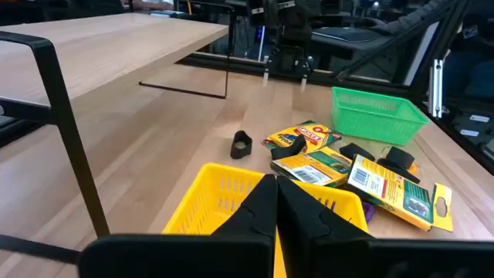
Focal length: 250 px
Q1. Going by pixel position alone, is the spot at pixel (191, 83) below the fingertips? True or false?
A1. False.

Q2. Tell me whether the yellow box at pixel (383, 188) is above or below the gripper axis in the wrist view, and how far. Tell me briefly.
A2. 4.3 in down in the wrist view.

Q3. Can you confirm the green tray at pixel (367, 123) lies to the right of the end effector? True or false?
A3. true

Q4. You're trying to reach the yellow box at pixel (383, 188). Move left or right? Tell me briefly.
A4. Confirmed: right.

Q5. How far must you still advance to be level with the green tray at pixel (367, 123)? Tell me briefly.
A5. Something like 14.1 in.

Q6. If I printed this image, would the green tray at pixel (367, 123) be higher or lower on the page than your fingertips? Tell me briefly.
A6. In the image, the green tray at pixel (367, 123) appears higher than the fingertips.

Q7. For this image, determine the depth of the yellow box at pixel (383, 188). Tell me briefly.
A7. 12.4 in or so.

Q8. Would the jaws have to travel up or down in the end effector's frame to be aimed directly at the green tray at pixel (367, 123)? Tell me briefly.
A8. It's down in the gripper's frame.

